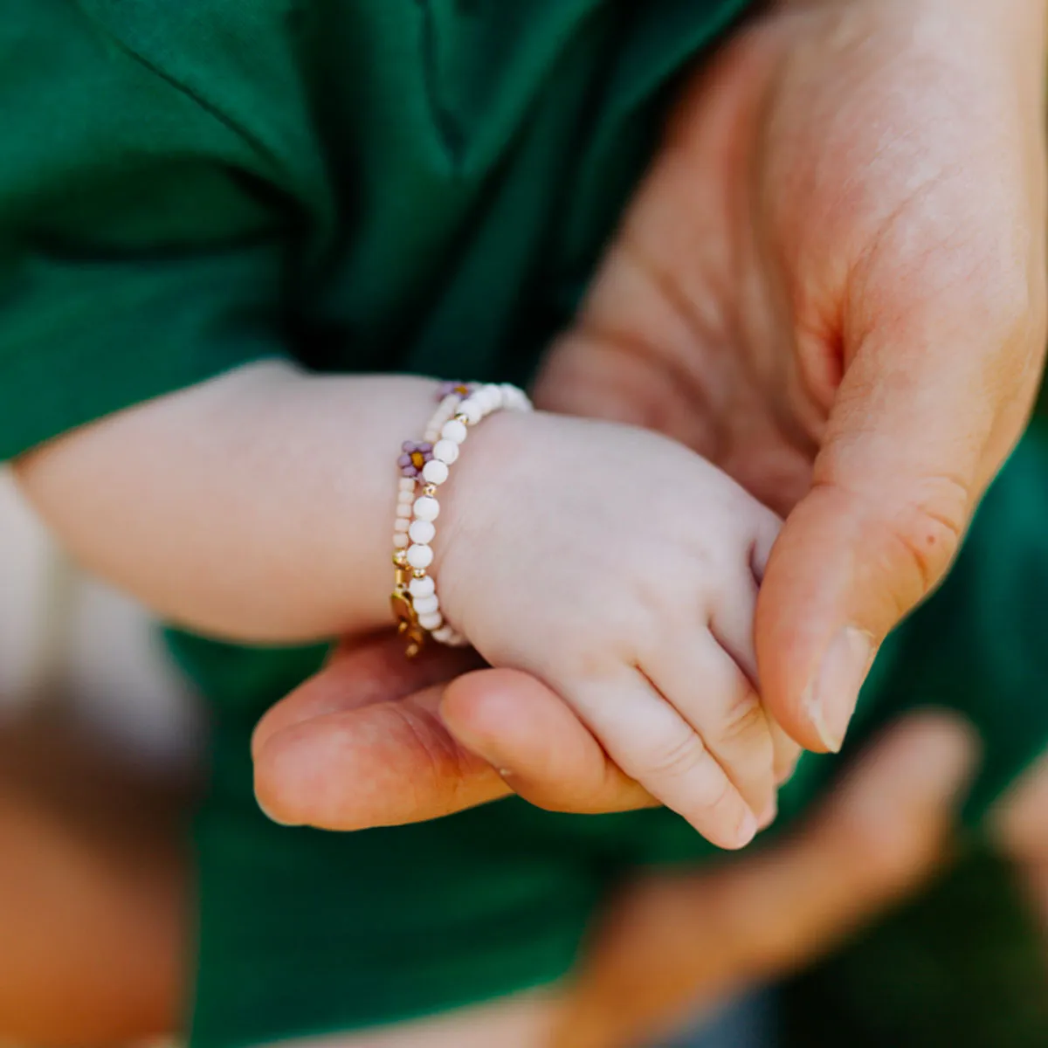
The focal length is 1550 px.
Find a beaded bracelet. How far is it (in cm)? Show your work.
Position in the image: (425, 504)
Edge pixels: (409, 657), (463, 384)
Span in the image = sqrt((463 - 409)^2 + (657 - 384)^2) = 278 px
True span: about 4.5 cm
Depth = focal length * true span / span in the image = 1550 * 4.5 / 278 = 25.1 cm
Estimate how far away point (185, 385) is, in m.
0.271
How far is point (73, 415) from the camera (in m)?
0.266
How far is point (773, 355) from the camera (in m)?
0.286
